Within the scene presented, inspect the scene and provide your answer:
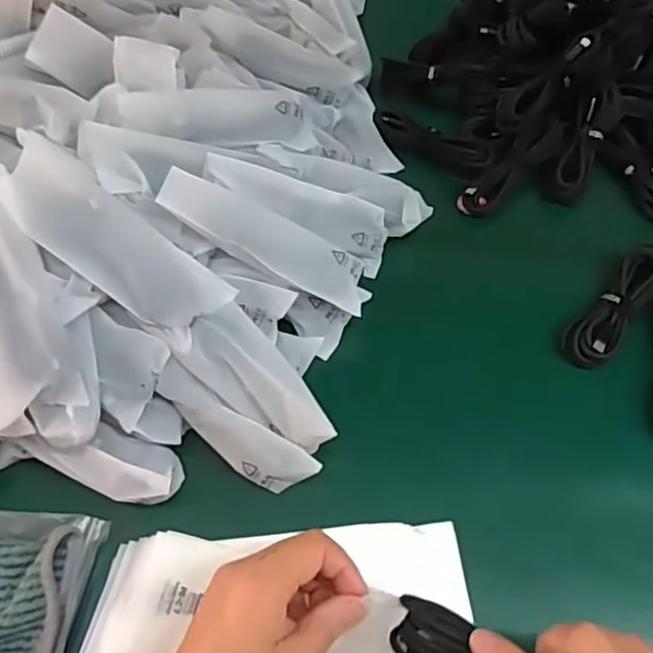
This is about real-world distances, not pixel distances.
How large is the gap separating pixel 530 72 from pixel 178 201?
32.9 cm

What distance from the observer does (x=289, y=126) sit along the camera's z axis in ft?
1.623

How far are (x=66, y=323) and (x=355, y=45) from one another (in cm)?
37.6

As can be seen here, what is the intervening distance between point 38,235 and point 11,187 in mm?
33

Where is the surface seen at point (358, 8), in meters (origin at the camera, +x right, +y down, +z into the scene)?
(0.033, -0.326, 0.623)

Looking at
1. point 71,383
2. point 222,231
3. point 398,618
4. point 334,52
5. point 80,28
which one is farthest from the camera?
point 334,52

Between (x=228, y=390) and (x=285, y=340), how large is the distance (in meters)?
0.060

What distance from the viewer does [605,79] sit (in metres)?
0.523

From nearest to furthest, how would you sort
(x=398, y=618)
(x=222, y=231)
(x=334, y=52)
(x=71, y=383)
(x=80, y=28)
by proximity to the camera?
(x=398, y=618)
(x=71, y=383)
(x=222, y=231)
(x=80, y=28)
(x=334, y=52)

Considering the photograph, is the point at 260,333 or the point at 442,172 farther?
the point at 442,172

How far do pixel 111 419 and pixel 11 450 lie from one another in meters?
0.081

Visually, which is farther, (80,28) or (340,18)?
(340,18)

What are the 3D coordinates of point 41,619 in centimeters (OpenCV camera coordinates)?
(-16.5, 17.0, 36.7)

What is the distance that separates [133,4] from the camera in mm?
577

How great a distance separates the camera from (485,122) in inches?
21.21

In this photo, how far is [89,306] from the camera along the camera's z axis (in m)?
0.399

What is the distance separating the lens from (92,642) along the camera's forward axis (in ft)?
1.175

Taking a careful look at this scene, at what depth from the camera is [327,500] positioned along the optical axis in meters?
0.411

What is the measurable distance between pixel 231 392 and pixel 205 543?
0.091 metres

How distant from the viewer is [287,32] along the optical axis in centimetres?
60.4

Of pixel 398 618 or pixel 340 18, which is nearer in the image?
pixel 398 618

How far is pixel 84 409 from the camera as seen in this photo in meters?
0.377

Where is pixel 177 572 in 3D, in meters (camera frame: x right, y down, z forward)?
(-0.088, 0.145, 0.371)
